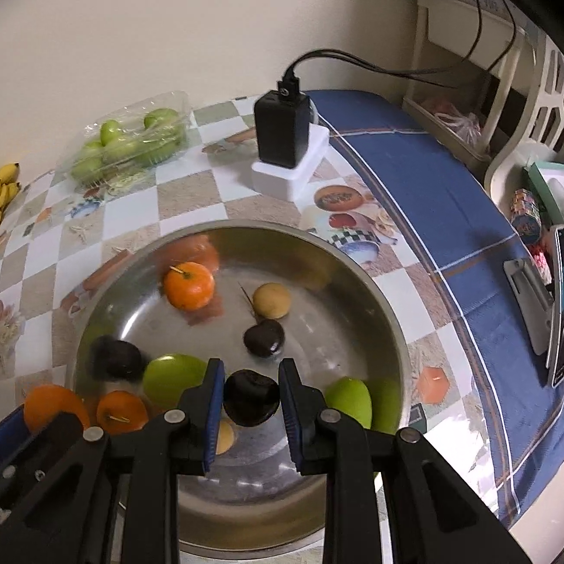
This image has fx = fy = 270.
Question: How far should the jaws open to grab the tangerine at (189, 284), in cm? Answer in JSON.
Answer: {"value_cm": 3.9}

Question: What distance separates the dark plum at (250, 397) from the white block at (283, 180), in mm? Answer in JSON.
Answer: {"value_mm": 194}

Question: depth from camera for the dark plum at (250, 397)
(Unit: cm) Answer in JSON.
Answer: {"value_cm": 11.7}

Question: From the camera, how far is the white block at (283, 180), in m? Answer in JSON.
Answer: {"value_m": 0.228}

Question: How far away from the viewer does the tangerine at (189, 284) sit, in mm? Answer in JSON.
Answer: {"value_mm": 187}

